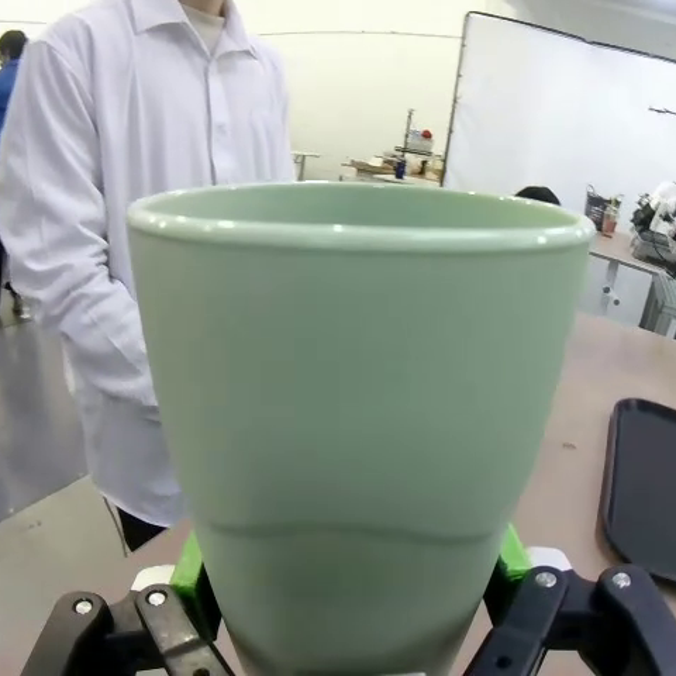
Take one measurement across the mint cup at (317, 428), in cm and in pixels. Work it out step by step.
True size ≈ 5.8 cm
Edges: (165, 428), (542, 428)
Apparent size = 542 - 165 = 377 px
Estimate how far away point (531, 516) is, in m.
0.402
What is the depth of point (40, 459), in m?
1.569
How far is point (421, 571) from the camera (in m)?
0.077
